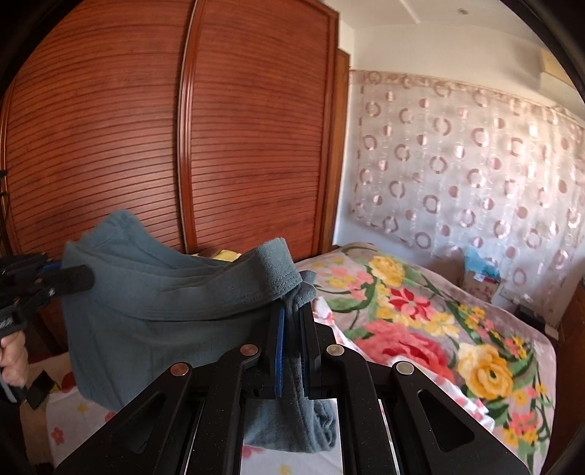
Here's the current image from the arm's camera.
bed pixel:
(421, 329)
range to the surface at (310, 150):
102.2 centimetres
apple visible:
No
